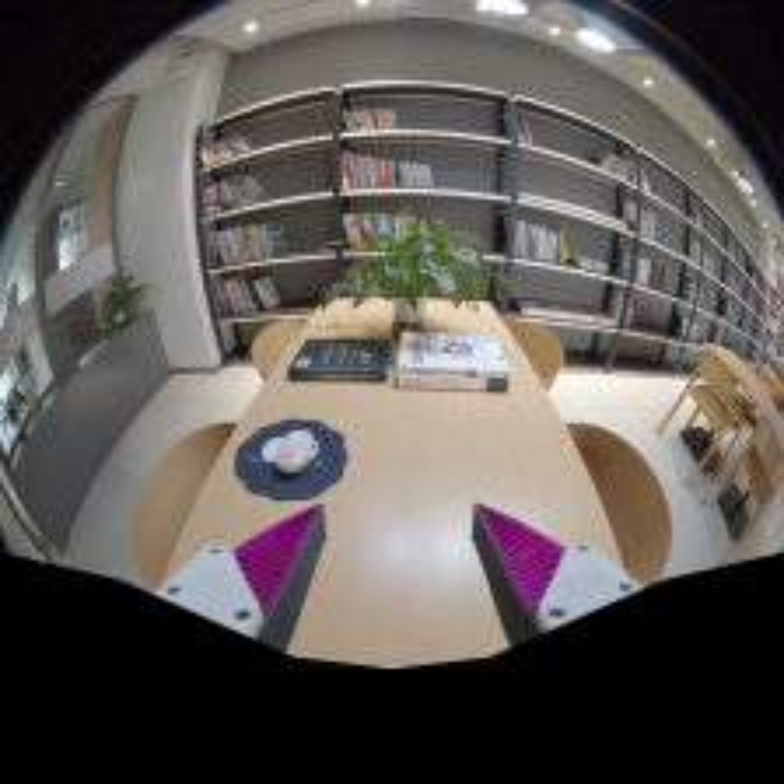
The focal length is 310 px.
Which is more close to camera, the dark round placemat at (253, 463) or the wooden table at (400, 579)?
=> The wooden table
